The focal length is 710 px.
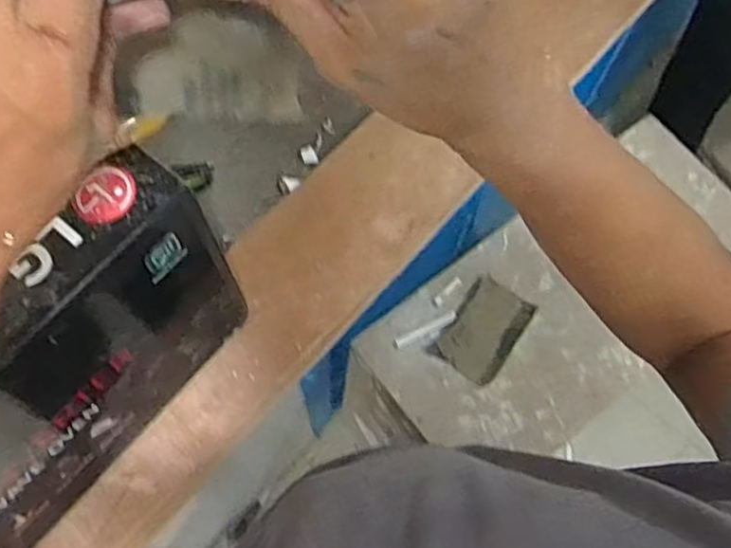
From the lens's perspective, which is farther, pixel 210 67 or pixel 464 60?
pixel 210 67

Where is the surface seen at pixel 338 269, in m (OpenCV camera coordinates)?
(-0.032, -0.005, 0.825)

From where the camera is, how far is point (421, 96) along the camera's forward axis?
28.1 centimetres

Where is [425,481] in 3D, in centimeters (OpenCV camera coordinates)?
(3.6, 12.4, 42.7)

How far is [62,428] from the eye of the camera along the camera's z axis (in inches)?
23.93

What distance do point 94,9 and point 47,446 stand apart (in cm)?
48.4

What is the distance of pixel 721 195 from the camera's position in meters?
1.08

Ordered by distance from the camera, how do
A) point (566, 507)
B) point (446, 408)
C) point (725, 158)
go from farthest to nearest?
point (725, 158) → point (446, 408) → point (566, 507)

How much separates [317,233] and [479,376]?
31.4cm

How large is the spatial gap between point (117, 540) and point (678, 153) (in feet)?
3.06

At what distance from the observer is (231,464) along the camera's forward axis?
140.7 centimetres

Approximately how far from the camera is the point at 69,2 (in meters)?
0.22

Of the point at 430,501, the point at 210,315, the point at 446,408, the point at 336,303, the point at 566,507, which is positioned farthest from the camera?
the point at 446,408

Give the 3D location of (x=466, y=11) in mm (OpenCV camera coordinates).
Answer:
(35, -92, 252)

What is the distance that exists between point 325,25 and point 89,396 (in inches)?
17.99

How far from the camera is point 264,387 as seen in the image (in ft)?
2.57

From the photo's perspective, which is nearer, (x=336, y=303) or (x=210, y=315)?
(x=210, y=315)

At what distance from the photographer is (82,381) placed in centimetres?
59.6

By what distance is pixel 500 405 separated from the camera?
0.96 m

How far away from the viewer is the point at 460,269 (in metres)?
1.03

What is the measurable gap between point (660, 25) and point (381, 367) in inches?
38.66

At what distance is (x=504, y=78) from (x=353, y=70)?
0.202ft

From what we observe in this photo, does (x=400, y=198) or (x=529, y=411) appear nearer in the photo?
(x=400, y=198)
